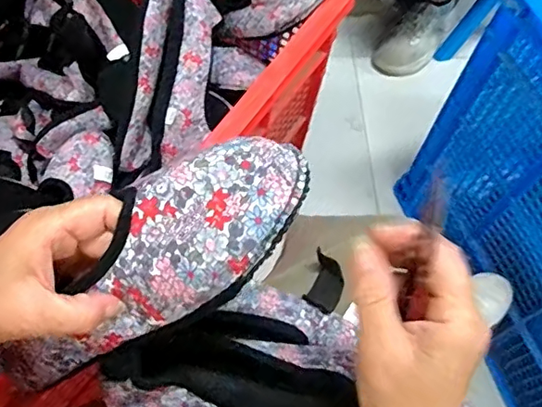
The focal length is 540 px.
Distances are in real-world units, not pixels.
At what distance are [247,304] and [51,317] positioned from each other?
0.569 feet

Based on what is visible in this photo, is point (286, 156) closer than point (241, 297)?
Yes

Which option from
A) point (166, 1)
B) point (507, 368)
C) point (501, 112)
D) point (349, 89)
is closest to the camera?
point (166, 1)

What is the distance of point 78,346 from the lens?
0.33 m

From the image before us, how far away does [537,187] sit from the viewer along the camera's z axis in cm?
78.3

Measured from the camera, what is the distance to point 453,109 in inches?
36.28

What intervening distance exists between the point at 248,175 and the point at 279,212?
0.095 feet

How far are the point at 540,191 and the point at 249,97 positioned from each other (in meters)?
0.46

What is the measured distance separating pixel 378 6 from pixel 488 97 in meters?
0.60

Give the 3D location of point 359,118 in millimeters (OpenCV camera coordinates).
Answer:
(204, -200, 1274)

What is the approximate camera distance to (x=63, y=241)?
0.925ft

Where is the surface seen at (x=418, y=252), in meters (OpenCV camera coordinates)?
(0.073, 0.025, 0.275)

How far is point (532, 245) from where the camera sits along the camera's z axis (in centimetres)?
83.3

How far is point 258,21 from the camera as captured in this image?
0.68 metres

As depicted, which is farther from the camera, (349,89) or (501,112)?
(349,89)

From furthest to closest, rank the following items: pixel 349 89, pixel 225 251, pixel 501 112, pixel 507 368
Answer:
pixel 349 89 > pixel 507 368 > pixel 501 112 > pixel 225 251

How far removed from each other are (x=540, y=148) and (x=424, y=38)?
687 mm

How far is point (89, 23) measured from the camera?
86.6cm

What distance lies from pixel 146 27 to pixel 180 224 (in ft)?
1.52

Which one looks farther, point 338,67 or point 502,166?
point 338,67

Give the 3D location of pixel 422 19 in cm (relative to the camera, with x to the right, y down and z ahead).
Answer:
(36.0, -43.8, 130.8)

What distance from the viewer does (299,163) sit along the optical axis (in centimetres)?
29.5

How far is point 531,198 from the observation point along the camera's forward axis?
31.53 inches
